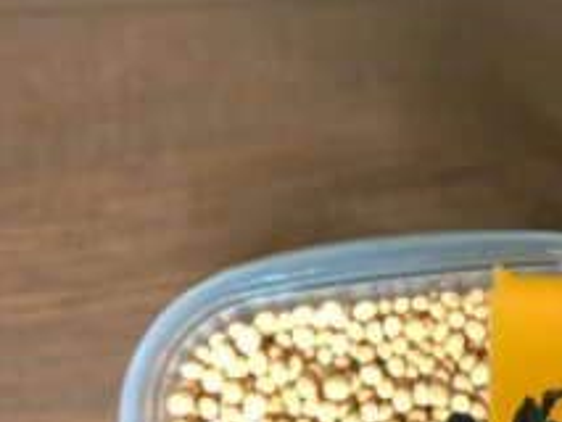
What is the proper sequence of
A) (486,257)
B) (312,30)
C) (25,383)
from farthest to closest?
(312,30) → (25,383) → (486,257)

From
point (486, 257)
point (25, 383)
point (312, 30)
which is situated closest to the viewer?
point (486, 257)

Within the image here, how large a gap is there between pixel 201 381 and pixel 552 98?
6.93 inches

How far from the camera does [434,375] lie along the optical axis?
26.1 cm

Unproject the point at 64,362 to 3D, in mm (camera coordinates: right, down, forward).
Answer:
(-73, 53, 325)

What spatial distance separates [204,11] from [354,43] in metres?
0.061

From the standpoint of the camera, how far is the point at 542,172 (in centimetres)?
32.5

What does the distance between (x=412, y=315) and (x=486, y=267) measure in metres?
0.028

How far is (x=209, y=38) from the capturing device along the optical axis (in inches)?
13.81

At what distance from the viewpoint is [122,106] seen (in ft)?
1.138

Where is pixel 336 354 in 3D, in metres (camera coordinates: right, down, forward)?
(0.018, 0.043, 0.262)

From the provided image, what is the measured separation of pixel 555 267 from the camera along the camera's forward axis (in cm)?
24.8

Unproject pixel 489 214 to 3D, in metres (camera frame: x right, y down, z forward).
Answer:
(0.080, 0.002, 0.323)

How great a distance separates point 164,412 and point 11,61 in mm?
167

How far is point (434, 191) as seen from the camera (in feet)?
1.074

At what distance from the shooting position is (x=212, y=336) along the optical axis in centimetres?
26.3

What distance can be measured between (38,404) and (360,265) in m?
0.135

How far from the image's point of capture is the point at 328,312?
0.262m

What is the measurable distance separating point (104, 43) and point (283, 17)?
6.9cm

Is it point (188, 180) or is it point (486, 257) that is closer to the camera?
point (486, 257)

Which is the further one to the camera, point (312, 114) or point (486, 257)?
point (312, 114)

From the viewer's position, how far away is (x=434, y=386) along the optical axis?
26.0 cm
